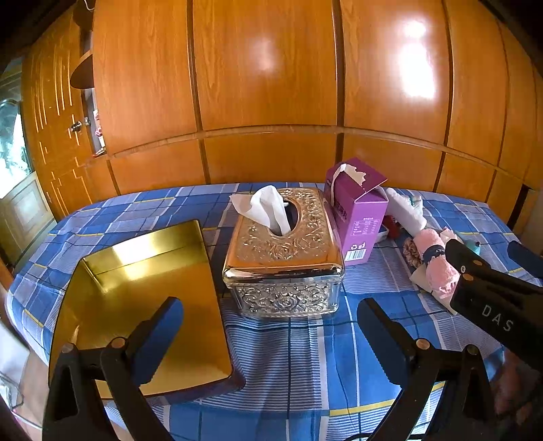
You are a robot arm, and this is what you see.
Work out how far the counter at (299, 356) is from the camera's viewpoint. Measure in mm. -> 203 mm
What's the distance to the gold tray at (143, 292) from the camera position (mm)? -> 290 mm
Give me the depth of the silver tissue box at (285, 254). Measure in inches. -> 7.7 in
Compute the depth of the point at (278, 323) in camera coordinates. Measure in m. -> 0.244 m
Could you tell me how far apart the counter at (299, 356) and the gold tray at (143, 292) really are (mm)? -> 260 mm
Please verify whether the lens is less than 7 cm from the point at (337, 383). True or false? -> False
